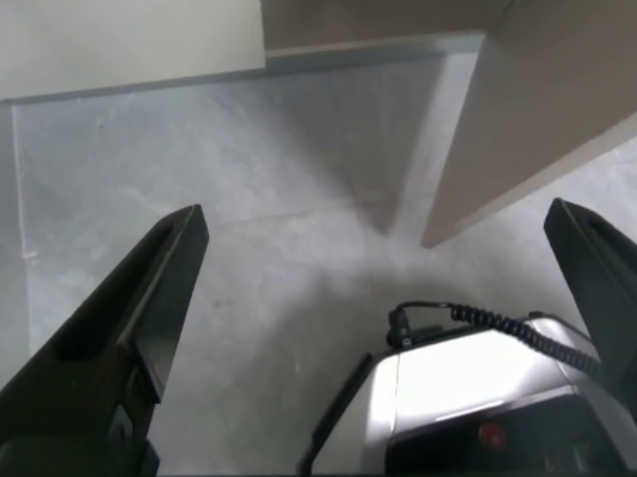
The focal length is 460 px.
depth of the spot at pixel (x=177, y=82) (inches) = 32.4
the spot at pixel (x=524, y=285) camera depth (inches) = 31.8
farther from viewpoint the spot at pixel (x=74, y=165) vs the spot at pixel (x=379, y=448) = spot at pixel (x=74, y=165)
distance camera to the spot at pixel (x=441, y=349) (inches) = 21.0
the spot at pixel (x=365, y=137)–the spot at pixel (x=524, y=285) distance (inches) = 15.6
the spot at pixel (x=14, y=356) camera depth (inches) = 26.8
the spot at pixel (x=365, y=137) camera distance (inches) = 33.3
